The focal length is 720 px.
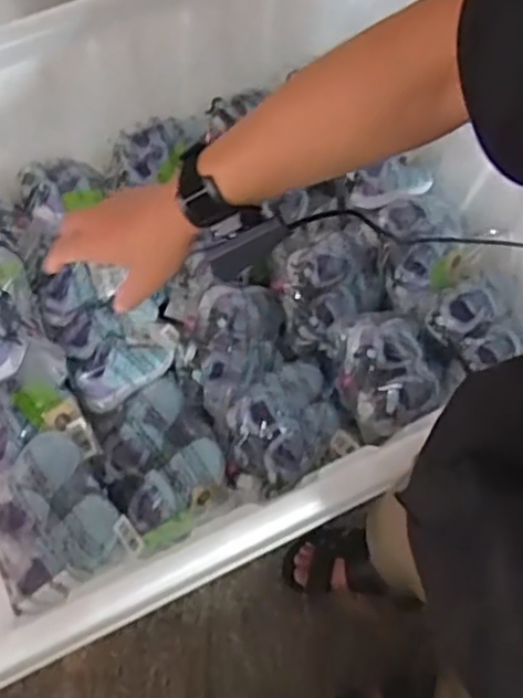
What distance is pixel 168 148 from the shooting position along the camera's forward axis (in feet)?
3.663

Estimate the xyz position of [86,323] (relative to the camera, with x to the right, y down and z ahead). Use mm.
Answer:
(-257, -39, 1051)

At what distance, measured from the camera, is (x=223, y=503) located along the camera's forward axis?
3.275 feet

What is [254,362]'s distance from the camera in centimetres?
106.7

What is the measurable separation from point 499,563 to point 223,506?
58.2cm

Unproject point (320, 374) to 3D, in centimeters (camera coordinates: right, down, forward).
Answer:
(8.5, 3.5, 108.0)

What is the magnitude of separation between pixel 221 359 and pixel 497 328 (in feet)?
1.316

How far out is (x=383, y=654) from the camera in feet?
4.528

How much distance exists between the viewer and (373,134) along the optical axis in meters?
0.457

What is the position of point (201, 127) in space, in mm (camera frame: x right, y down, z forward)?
(-99, -370, 1168)

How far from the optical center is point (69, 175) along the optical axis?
3.545 ft

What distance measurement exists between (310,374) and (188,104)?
0.490m

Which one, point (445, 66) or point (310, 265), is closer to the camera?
point (445, 66)

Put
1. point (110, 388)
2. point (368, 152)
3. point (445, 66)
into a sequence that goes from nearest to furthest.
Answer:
point (445, 66), point (368, 152), point (110, 388)

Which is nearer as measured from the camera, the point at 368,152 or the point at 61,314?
the point at 368,152

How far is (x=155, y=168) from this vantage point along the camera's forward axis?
111.3 cm

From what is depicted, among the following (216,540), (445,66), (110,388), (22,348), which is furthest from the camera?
(110,388)

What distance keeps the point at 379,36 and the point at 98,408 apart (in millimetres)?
710

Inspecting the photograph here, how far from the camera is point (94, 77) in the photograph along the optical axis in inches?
40.71

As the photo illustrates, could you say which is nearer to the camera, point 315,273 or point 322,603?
point 315,273

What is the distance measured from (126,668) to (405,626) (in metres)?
0.498

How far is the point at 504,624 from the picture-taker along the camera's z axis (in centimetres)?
46.3

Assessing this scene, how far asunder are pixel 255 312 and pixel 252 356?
66 mm
